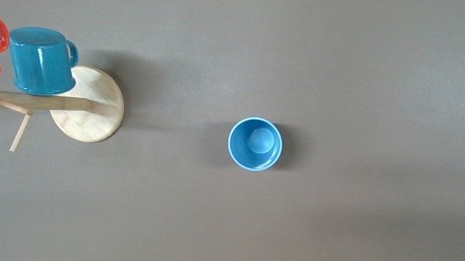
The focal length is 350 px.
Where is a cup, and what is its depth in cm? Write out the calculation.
Position in the image: (45, 57)
Opposite edges: (44, 28), (44, 94)
Apparent span = 94 - 28 = 66 px
Physical span ~ 9.1 cm
Depth = focal length * physical span / apparent span = 350 * 9.1 / 66 = 48.3 cm
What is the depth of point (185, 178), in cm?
63.4
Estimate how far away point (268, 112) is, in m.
0.61
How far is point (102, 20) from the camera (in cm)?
59.1
